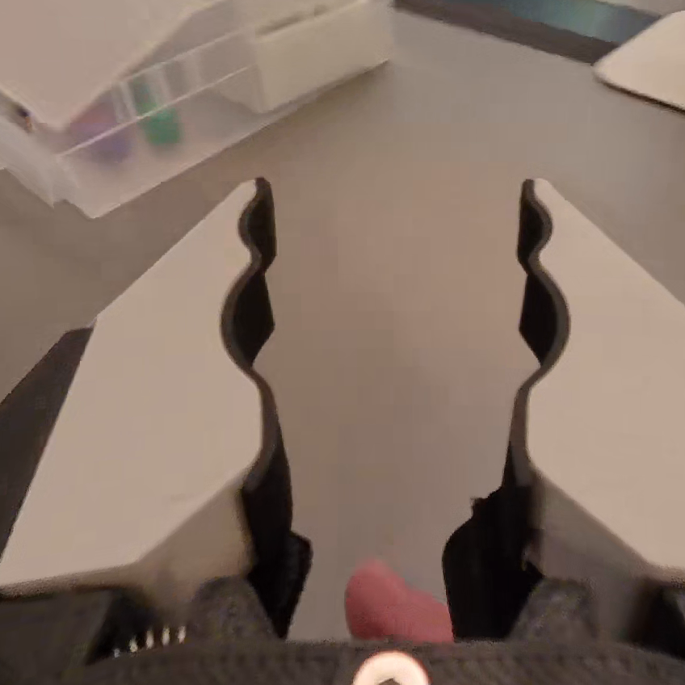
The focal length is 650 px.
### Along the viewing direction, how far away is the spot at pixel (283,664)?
5.6 cm

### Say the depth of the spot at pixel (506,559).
24.2 cm

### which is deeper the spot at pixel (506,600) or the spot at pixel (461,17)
the spot at pixel (461,17)

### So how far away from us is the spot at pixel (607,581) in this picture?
6.8 cm

